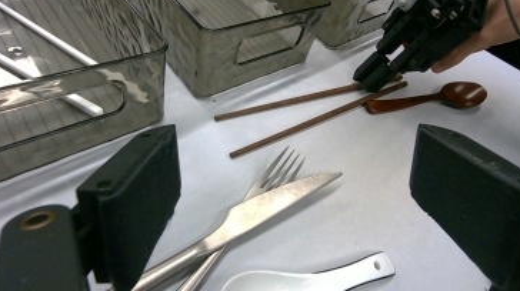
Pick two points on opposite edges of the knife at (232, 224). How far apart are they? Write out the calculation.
True span: about 1.6 cm
Endpoints: (227, 215), (239, 236)
Apparent span = sqrt((239 - 227)^2 + (236 - 215)^2) = 24 px
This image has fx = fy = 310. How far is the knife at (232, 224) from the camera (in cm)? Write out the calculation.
Depth = focal length * true span / apparent span = 310 * 1.6 / 24 = 20.7 cm
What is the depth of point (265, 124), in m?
0.289
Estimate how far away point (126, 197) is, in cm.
6.6
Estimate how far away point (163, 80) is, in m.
0.228
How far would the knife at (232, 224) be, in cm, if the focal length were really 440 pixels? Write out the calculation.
Depth = focal length * true span / apparent span = 440 * 1.6 / 24 = 29.3 cm
